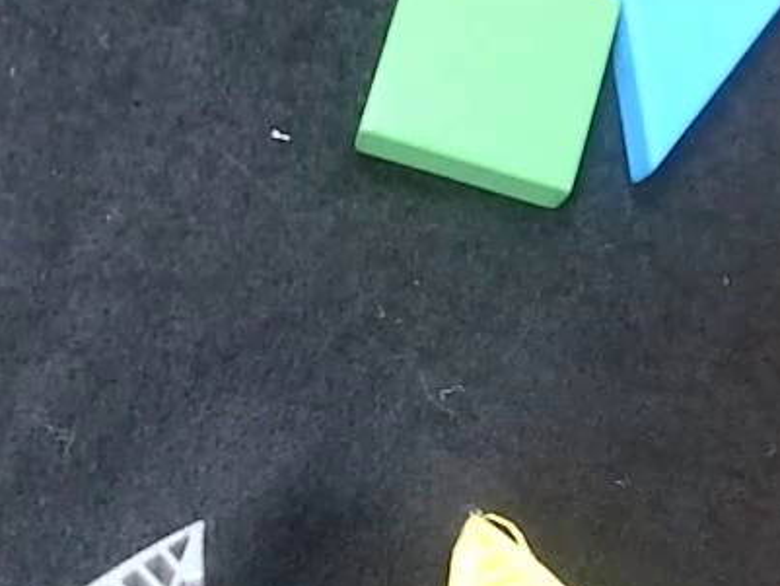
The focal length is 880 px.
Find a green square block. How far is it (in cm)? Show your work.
Location: (487, 80)
Edges: (385, 43), (594, 105)
Size in the image = √((594 - 385)² + (105 - 43)²) = 218 px
Actual size ≈ 3.7 cm
Depth = focal length × actual size / size in the image = 880 × 3.7 / 218 = 14.9 cm
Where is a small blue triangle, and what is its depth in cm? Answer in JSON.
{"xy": [691, 16], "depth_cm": 15.4}
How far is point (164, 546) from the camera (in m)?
0.125
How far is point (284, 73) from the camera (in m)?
0.159
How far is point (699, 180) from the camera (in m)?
0.157
